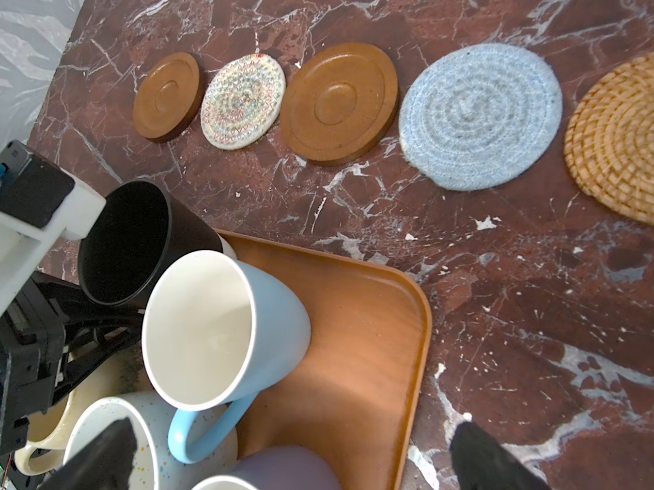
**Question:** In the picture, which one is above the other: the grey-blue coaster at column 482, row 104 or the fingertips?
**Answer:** the grey-blue coaster at column 482, row 104

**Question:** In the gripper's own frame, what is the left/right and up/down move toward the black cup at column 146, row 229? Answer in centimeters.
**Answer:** 12.0 to the left, 2.8 down

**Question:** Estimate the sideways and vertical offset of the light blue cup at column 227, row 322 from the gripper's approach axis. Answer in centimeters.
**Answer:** 4.5 to the left, 7.9 down

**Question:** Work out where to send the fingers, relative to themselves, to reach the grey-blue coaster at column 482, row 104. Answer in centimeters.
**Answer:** 14.6 to the right, 6.8 up, 19.6 forward

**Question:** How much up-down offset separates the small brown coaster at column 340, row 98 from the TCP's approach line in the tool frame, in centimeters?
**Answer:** 6.8 up

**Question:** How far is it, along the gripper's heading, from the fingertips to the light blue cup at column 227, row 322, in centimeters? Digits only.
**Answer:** 14.7

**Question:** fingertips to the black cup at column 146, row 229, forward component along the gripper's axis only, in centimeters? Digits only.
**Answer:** 20.4

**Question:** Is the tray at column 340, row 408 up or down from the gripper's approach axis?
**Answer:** down

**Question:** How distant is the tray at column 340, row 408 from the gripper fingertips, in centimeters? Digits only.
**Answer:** 16.3

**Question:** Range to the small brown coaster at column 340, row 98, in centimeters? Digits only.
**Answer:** 29.7

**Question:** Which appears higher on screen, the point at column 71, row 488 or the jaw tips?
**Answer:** the jaw tips

